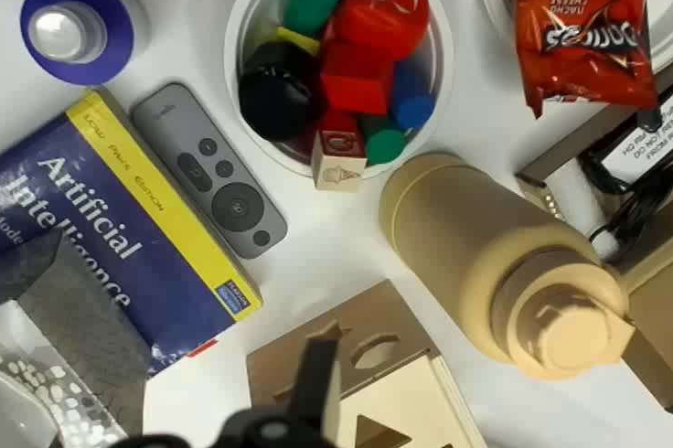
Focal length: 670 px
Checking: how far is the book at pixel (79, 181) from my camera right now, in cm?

44.1 cm

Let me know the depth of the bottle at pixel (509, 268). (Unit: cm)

36.2 cm

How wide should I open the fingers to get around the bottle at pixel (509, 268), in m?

0.082 m

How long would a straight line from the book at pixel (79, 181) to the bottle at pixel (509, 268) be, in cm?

28.6 cm

